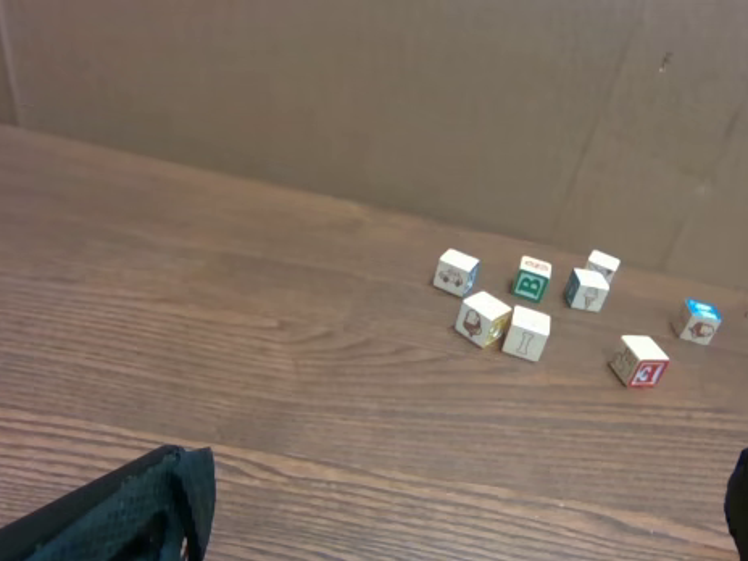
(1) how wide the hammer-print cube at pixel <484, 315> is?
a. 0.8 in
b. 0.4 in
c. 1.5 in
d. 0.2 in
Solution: c
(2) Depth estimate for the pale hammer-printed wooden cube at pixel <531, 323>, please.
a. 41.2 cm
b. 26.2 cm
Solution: a
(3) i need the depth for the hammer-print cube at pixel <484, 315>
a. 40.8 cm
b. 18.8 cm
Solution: a
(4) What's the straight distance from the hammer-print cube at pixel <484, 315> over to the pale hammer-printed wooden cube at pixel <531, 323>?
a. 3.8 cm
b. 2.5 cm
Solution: a
